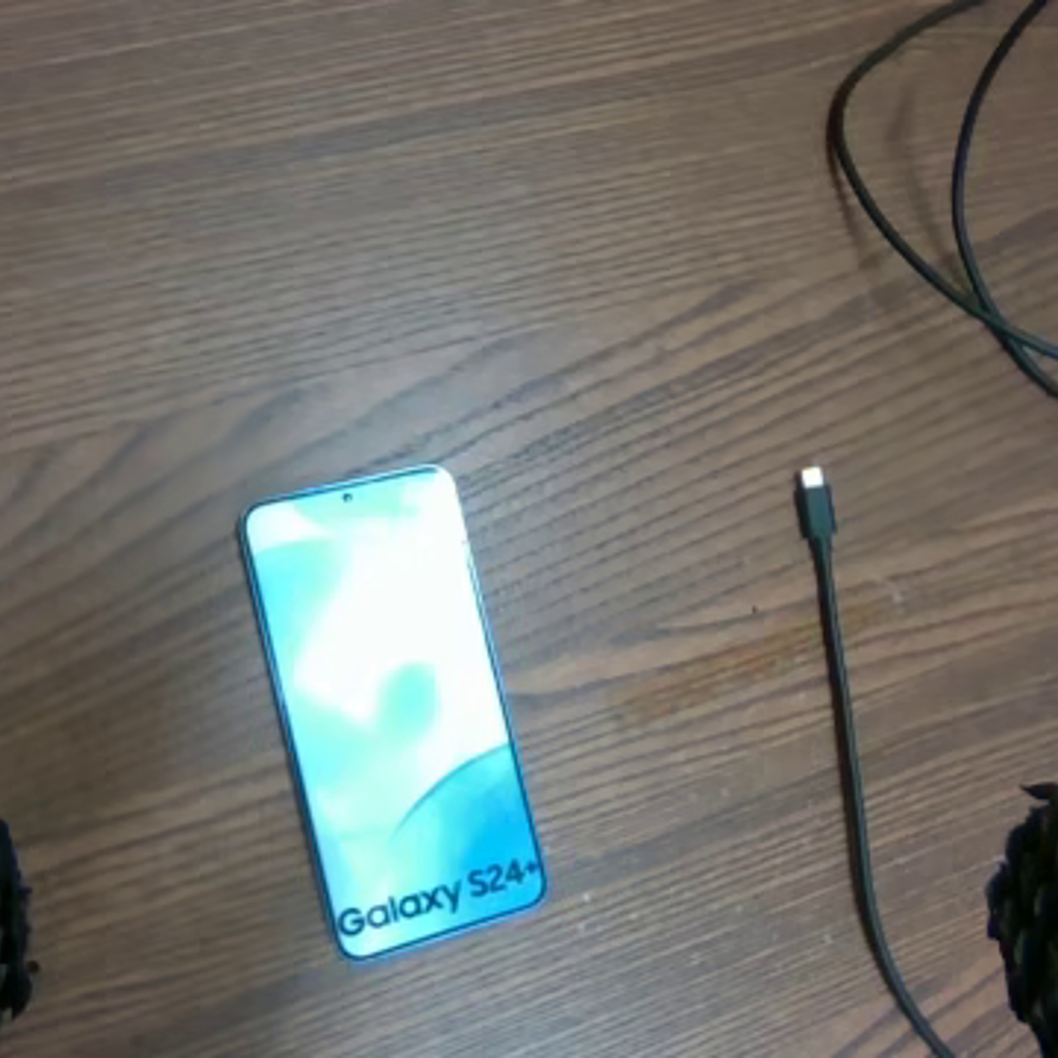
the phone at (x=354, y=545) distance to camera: 33.0 centimetres
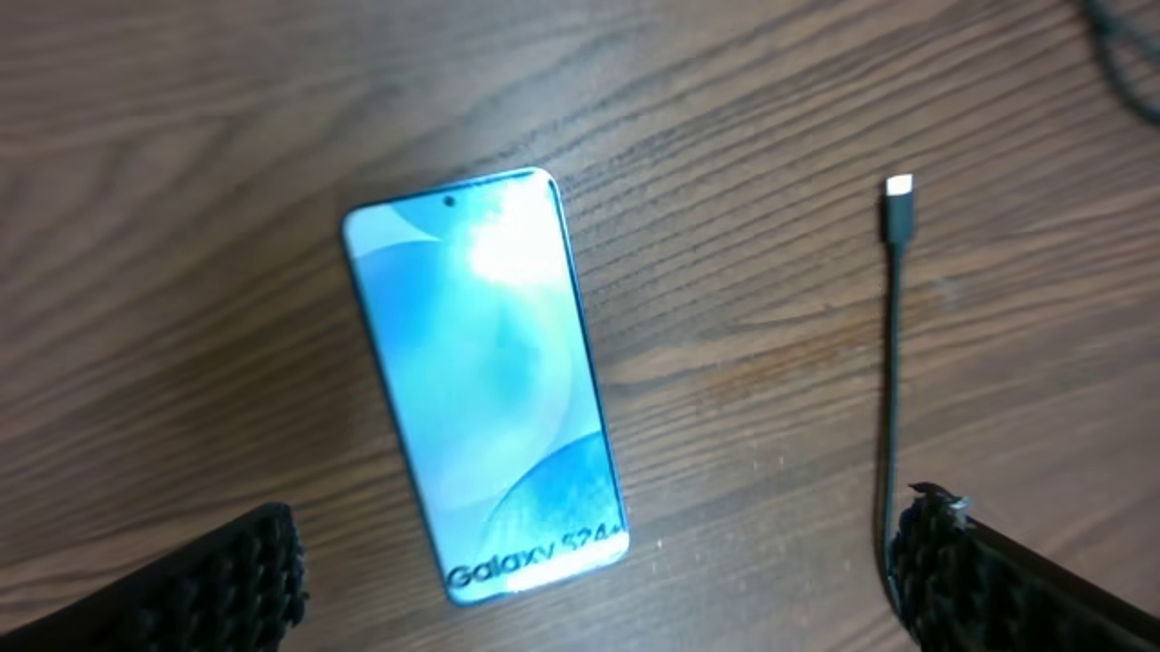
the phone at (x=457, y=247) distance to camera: 20.5 centimetres
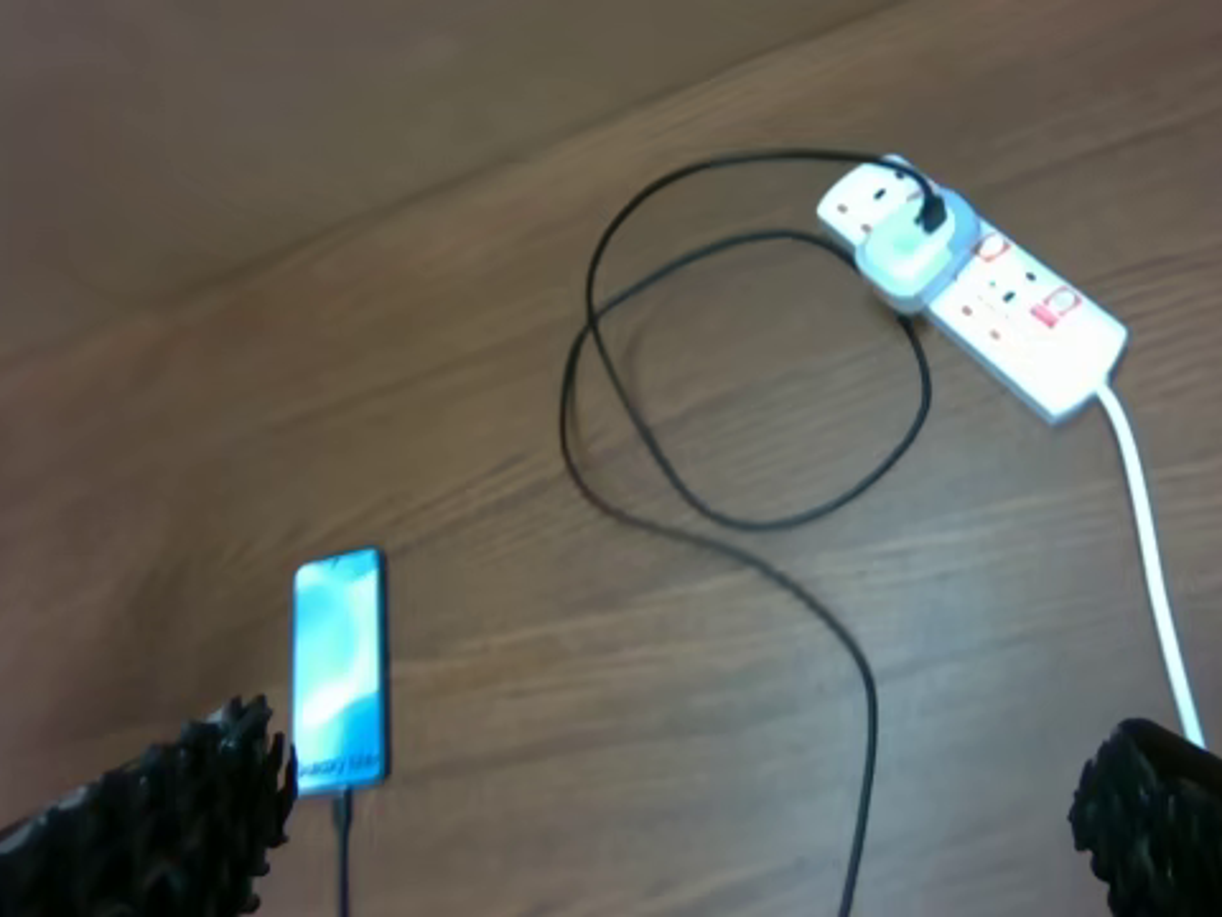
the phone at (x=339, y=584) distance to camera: 58.9 centimetres
